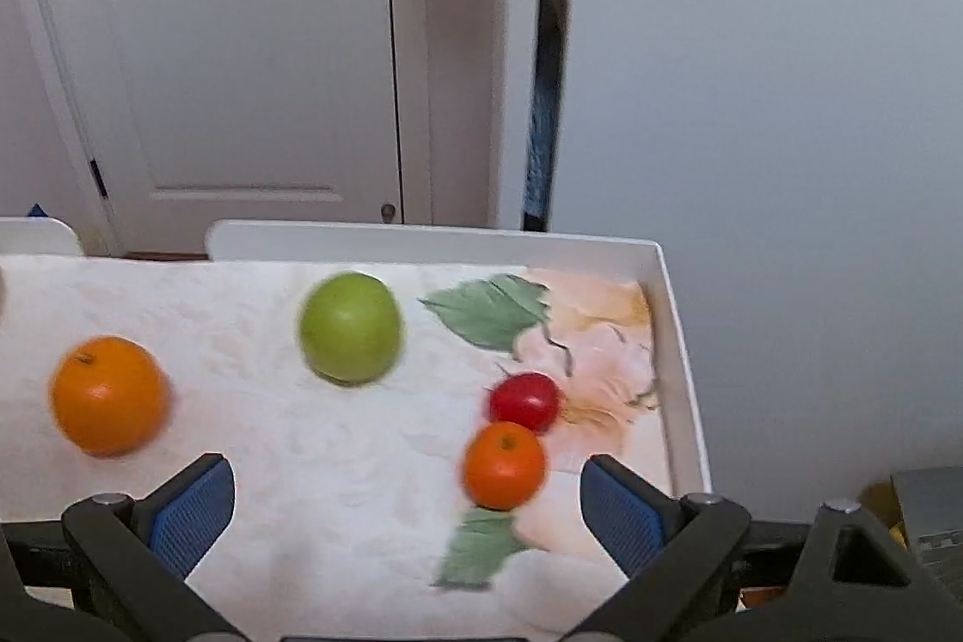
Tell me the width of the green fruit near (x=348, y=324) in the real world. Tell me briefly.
Width-wise, the green fruit near (x=348, y=324) comes in at 5.0 cm.
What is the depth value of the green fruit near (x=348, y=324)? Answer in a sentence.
The image puts the green fruit near (x=348, y=324) at a depth of 30.6 cm.
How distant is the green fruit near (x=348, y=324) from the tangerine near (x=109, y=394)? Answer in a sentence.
A string stretched from the tangerine near (x=109, y=394) to the green fruit near (x=348, y=324) would measure 12.0 cm.
